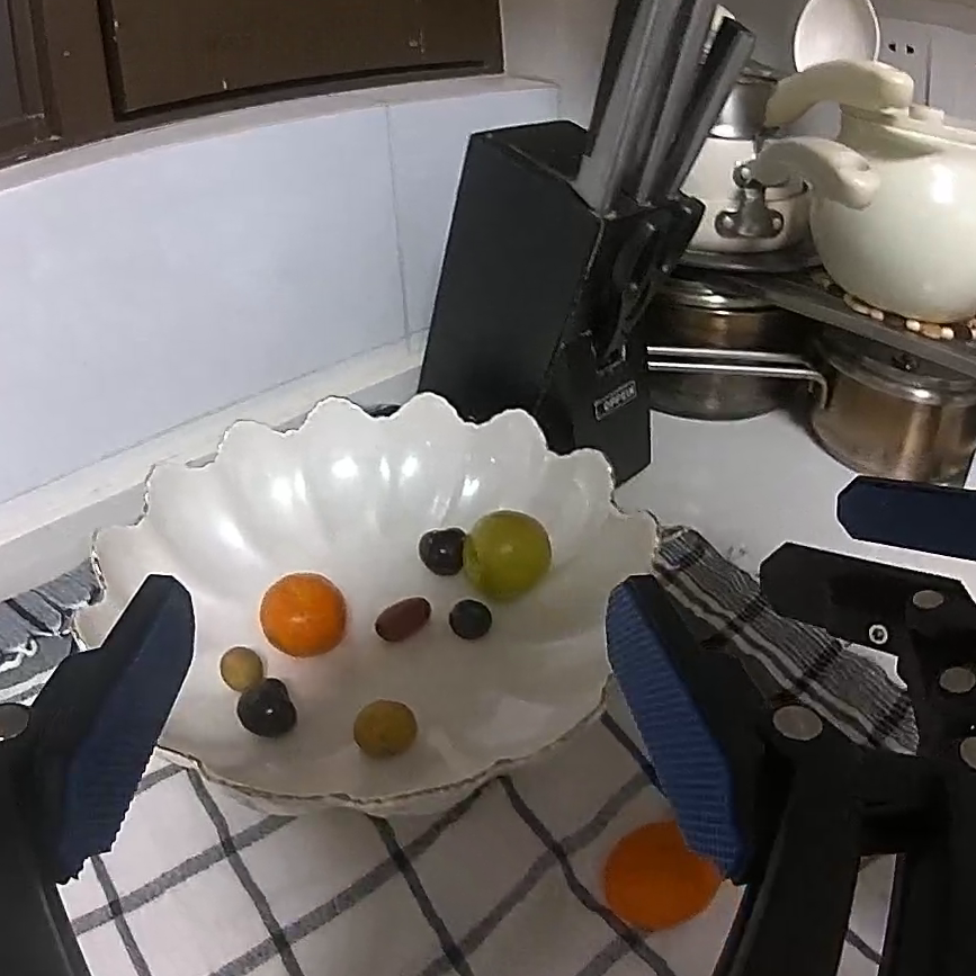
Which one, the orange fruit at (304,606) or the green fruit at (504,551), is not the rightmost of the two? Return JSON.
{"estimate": "the orange fruit"}
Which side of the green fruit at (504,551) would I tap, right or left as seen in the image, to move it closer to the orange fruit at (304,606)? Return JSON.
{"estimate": "right"}
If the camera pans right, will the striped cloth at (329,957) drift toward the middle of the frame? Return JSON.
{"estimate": "no"}
